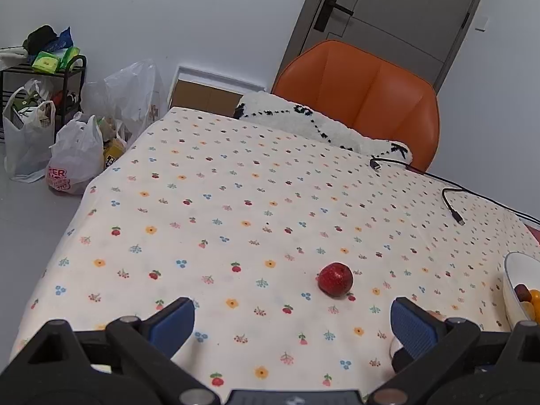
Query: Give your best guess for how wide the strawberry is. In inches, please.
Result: Roughly 1.0 in
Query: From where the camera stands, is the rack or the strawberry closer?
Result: The strawberry
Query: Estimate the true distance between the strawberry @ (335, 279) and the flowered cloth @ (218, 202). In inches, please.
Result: Roughly 4.9 in
